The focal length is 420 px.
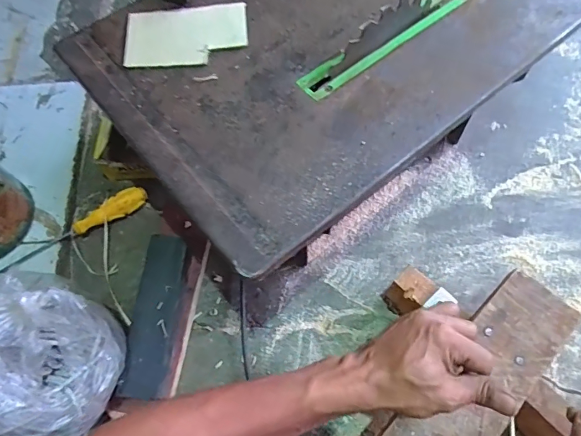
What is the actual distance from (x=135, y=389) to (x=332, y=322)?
247mm

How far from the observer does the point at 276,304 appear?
55.1 centimetres

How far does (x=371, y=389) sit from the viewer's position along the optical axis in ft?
1.090

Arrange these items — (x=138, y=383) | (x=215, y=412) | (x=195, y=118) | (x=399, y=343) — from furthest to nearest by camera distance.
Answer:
(x=138, y=383) > (x=195, y=118) > (x=399, y=343) > (x=215, y=412)

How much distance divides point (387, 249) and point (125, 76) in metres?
0.384

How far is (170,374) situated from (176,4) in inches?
16.39

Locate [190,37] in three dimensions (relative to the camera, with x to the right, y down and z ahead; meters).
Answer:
(-0.101, -0.183, 0.430)

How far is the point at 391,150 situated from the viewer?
0.363m

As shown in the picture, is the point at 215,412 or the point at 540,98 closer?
the point at 215,412

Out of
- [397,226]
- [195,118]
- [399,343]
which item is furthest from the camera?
[397,226]

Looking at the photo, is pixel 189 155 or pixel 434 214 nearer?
pixel 189 155

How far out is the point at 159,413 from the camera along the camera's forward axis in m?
0.299

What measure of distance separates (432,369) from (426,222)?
0.297m

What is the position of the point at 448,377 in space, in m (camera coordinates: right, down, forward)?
(0.127, 0.129, 0.331)

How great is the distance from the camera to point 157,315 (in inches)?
19.67

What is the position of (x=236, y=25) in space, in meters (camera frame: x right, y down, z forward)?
(-0.055, -0.198, 0.436)

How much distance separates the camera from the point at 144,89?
1.327 ft

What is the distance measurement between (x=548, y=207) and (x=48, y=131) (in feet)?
2.565

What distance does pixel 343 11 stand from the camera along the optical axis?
17.16 inches

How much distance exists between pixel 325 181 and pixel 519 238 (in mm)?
371

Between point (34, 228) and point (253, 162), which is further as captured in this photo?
point (34, 228)

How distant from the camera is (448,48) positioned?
415mm

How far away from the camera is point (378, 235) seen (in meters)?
0.588
